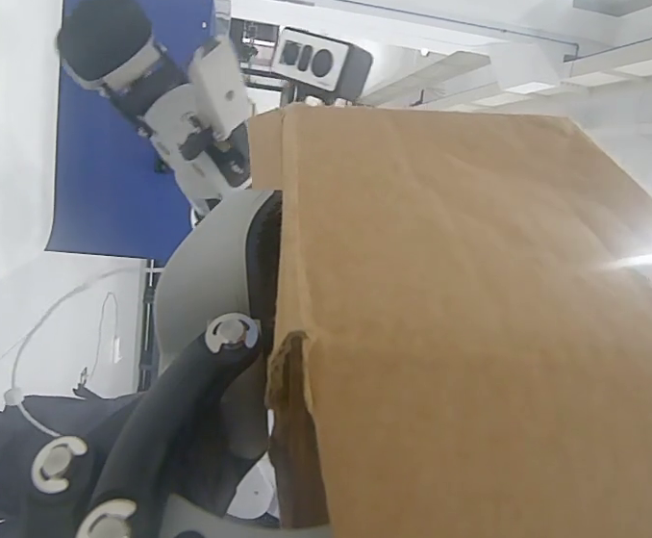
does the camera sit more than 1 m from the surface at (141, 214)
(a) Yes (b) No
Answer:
b
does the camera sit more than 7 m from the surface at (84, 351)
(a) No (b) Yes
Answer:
a
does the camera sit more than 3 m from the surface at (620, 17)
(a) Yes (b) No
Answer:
a
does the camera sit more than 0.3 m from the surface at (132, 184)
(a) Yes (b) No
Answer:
a
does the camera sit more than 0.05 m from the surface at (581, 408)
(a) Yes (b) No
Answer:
a
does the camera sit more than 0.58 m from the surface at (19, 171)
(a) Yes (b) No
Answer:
b
